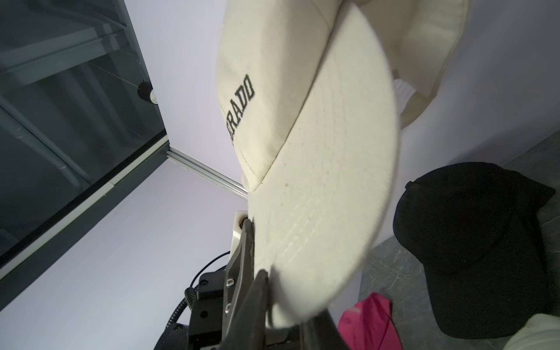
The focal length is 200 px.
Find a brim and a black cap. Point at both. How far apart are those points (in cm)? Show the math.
Brim: at (319, 198), depth ~ 7.2 cm
Black cap: at (465, 222), depth ~ 27.6 cm
Difference in the image plane ~ 25.3 cm
Depth difference = 27.6 - 7.2 = 20.4 cm
Total distance = sqrt(difference in the image plane**2 + depth difference**2) = sqrt(25.3**2 + 20.4**2) = 32.5 cm
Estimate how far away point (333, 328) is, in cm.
6.2
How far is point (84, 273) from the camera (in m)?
0.626
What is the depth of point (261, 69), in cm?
9.6
